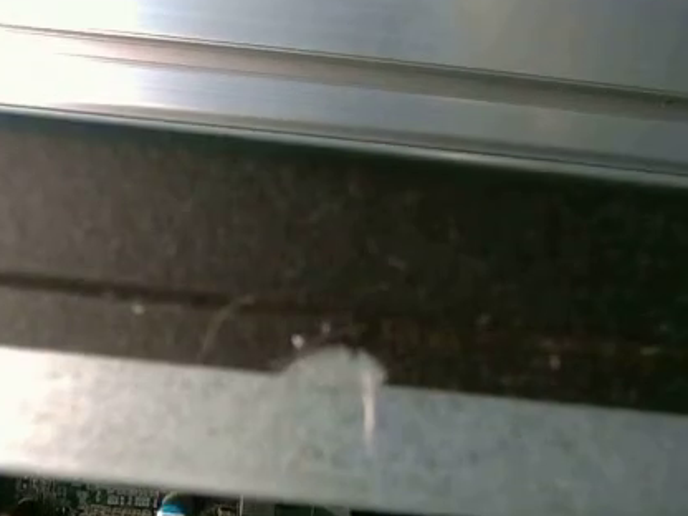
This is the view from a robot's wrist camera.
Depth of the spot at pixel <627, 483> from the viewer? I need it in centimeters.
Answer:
about 3.6 centimeters
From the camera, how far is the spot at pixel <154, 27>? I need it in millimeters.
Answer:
about 216 millimeters
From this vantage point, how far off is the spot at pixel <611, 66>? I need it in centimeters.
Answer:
about 22.3 centimeters
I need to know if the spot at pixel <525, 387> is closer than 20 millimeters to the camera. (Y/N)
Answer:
N
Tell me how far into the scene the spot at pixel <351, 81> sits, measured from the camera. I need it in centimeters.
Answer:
about 22.3 centimeters
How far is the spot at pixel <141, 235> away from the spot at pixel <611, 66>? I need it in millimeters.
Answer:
about 223 millimeters
